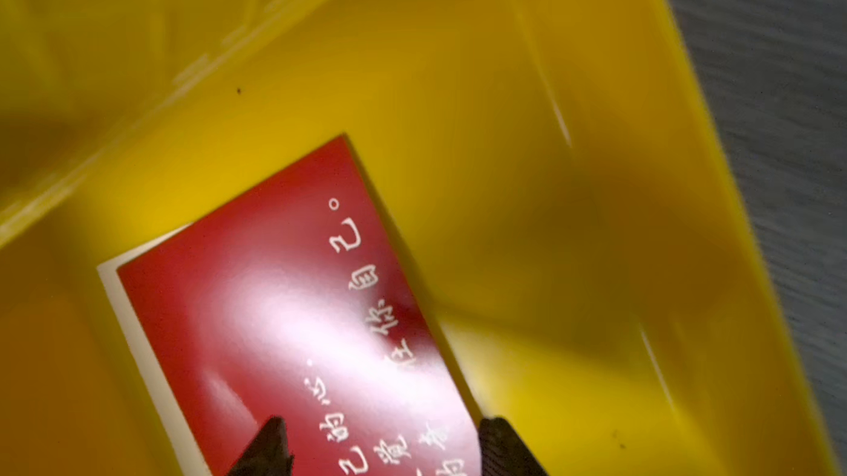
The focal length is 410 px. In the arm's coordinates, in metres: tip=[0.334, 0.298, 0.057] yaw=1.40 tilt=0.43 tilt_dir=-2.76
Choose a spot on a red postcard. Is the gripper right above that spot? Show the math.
Red postcard: pixel (289, 315)
Going straight down, the gripper lands at: (424, 360)
Error right in the image ≈ -0.047 m
Error up in the image ≈ 0.011 m
Image right, in the arm's axes = (cos(yaw), sin(yaw)) = (cos(1.40), sin(1.40)) = (0.170, 0.985)
Image up, in the arm's axes = (-sin(yaw), cos(yaw)) = (-0.985, 0.170)
Move = error right × image right + error up × image up = -0.047 × (0.170, 0.985) + 0.011 × (-0.985, 0.170) = (-0.019, -0.044) m
Target = tip + move = (0.334, 0.298) + (-0.019, -0.044) = (0.315, 0.254) m
Distance to move = √((-0.019)² + (-0.044)²) = 0.048 m
Lined up (within 0.02 m)? 0.048 ≥ 0.02, so no
